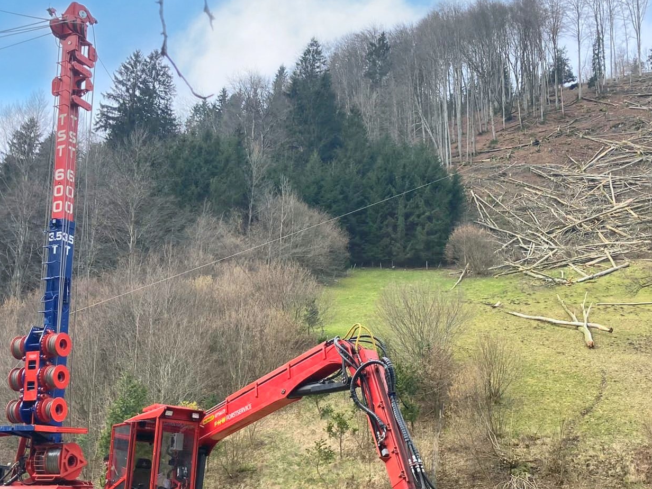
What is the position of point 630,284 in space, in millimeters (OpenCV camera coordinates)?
(16232, 2155, 41817)

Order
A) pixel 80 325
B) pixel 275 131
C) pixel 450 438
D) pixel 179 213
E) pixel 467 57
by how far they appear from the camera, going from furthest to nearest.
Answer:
pixel 467 57
pixel 275 131
pixel 179 213
pixel 80 325
pixel 450 438

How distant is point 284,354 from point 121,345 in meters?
6.15

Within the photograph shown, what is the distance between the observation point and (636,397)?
26832 millimetres

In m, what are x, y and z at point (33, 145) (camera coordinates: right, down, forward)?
(-16.66, -5.57, 46.59)

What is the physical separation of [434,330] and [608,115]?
175ft

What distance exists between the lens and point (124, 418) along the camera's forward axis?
24.9m

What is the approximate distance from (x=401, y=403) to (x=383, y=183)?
98.2ft

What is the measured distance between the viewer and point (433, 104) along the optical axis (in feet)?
254

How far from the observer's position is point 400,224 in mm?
52222

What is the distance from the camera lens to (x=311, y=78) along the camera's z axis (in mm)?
65089

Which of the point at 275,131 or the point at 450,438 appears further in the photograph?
the point at 275,131

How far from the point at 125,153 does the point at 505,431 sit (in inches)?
1313

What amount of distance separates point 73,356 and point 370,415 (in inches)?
855

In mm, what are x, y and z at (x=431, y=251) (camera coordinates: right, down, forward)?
(6886, 451, 51885)

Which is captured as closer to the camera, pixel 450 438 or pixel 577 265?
pixel 450 438

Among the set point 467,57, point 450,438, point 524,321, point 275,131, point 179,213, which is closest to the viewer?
point 450,438

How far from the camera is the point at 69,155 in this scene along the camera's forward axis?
16834mm

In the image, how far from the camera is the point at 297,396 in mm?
12396

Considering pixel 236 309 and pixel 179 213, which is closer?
pixel 236 309

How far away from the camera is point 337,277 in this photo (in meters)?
47.6

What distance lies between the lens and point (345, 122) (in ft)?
207

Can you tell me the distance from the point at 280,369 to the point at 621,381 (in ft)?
64.1
